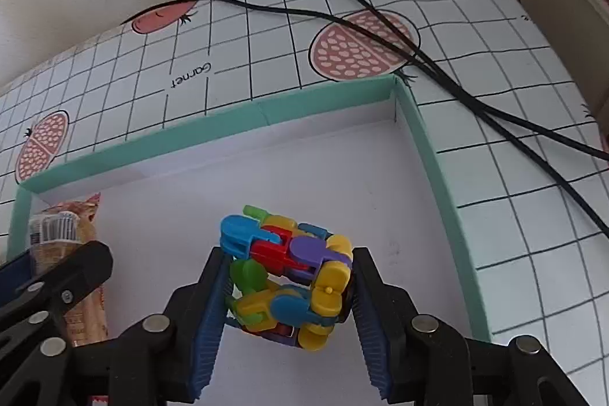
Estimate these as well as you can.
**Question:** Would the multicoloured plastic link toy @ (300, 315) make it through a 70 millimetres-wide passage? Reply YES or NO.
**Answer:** YES

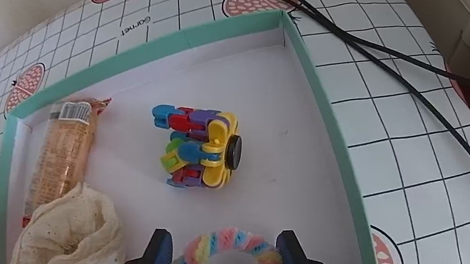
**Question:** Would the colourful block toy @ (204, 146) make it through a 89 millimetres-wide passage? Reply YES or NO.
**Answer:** YES

